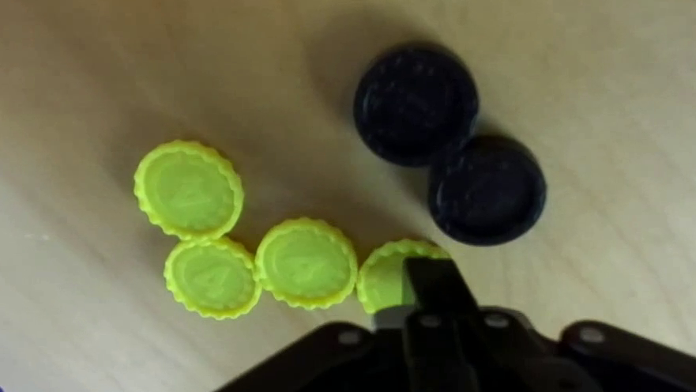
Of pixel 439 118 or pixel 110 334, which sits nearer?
pixel 439 118

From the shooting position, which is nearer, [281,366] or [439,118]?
[281,366]

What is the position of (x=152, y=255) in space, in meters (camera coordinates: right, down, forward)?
(-0.064, 0.020, 0.187)

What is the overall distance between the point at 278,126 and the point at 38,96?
0.069 metres

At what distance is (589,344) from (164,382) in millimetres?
162

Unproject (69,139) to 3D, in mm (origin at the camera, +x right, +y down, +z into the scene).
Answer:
(-82, -17, 168)

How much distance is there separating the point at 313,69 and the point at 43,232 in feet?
0.354

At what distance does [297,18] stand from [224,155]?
0.146 feet

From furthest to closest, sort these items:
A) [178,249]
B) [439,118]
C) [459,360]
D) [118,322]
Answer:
[118,322] → [178,249] → [439,118] → [459,360]

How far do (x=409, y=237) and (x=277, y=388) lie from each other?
0.080m

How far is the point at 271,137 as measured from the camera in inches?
6.33

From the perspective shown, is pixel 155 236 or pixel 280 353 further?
pixel 155 236

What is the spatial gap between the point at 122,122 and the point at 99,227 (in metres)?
0.040

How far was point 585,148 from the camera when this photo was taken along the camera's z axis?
153mm

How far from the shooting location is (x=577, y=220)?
16.4 centimetres

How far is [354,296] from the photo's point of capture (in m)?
0.186

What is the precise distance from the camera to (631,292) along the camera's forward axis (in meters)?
0.174

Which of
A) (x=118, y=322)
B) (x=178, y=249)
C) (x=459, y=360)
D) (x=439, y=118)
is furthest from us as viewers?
(x=118, y=322)

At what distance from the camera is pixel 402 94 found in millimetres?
146

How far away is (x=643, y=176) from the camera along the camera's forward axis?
6.10 inches

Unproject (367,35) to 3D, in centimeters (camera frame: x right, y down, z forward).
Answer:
(0.5, -3.9, 14.4)

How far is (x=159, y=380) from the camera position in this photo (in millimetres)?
218

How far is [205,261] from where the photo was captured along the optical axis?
178mm
